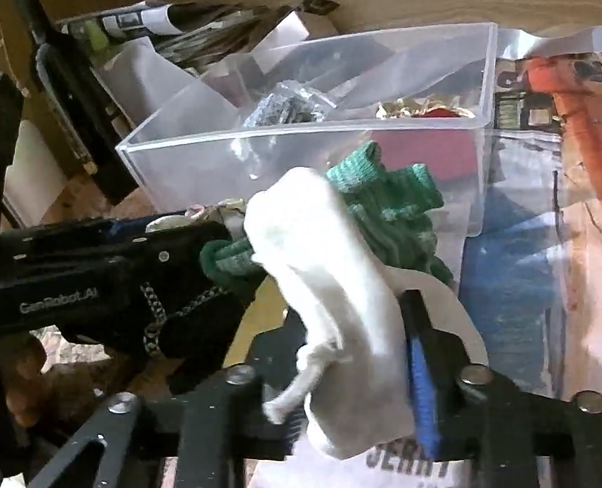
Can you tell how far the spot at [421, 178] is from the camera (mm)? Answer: 131 millimeters
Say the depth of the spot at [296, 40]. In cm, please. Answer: 34.0 centimeters
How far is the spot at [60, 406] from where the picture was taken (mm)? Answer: 180 millimeters
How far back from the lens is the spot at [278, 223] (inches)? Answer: 4.8 inches
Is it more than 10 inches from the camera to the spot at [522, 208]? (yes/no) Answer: No
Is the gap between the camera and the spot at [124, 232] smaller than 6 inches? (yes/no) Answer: No
